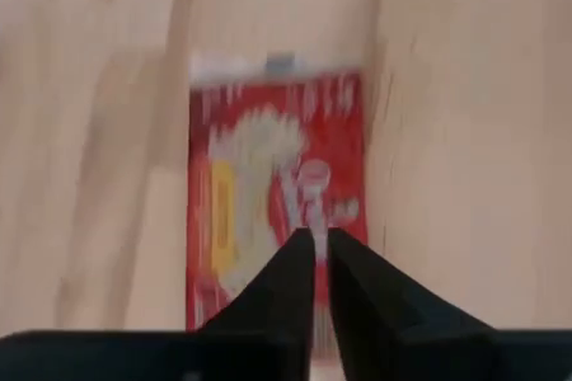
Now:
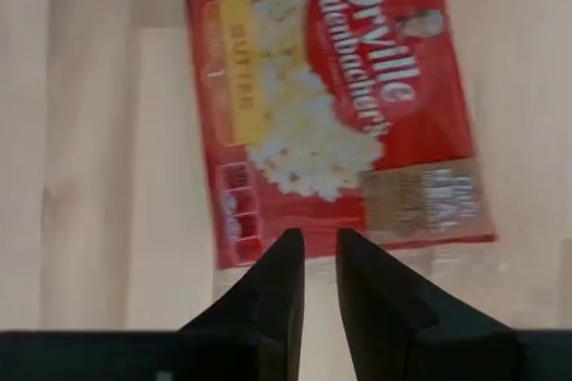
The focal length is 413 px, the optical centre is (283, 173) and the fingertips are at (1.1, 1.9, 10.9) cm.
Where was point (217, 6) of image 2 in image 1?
[210, 171]
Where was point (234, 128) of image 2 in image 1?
[211, 259]
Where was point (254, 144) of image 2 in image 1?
[223, 271]
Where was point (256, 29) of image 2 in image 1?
[235, 193]
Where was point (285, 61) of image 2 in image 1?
[252, 218]
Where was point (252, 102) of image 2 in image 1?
[227, 241]
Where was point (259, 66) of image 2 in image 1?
[235, 217]
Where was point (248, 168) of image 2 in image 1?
[216, 287]
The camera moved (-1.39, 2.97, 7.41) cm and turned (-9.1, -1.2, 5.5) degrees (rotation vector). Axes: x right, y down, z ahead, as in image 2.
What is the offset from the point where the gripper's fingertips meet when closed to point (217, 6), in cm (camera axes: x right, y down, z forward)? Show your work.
Match in image 1: (210, 171)
Lens distortion: small
With the camera's turn undone = (210, 171) rotated by (9.1, 1.2, -5.5) degrees = (215, 112)
Disparity in y = 112 − 6 = 106 px
Pixels from centre = 112 − 173 = -61 px
Depth = (focal length × move down − pixels from centre × move ahead) / disparity = (413 × 2.97 − (-61) × 7.41) / 106 = (1226.61 − (-452.01)) / 106 = 1678.62 / 106 = 15.8 cm
Right of the camera = (x − centre x) × depth / focal length = (217 − 283) × 15.8 / 413 = -2.5 cm
Down from the camera = (y − centre y) × depth / focal length = (6 − 173) × 15.8 / 413 = -6.4 cm
From the fingertips = (right, down, depth) − fingertips = (-2.5, -6.4, 15.8) − (1.1, 1.9, 10.9) = (-3.6, -8.3, 4.9) cm
Would closing now pinch that exact spot? no
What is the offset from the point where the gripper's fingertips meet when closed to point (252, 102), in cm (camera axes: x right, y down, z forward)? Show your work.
Match in image 1: (227, 241)
Lens distortion: small
With the camera's turn undone = (227, 241) rotated by (9.1, 1.2, -5.5) degrees = (240, 179)
Disparity in y = 179 − 102 = 77 px
Pixels from centre = 179 − 173 = 6 px
Depth = (focal length × move down − pixels from centre × move ahead) / disparity = (413 × 2.97 − 6 × 7.41) / 77 = (1226.61 − 44.46) / 77 = 1182.15 / 77 = 15.4 cm
Right of the camera = (x − centre x) × depth / focal length = (252 − 283) × 15.4 / 413 = -1.2 cm
Down from the camera = (y − centre y) × depth / focal length = (102 − 173) × 15.4 / 413 = -2.6 cm
From the fingertips = (right, down, depth) − fingertips = (-1.2, -2.6, 15.4) − (1.1, 1.9, 10.9) = (-2.3, -4.5, 4.5) cm
Would closing now pinch that exact spot? no
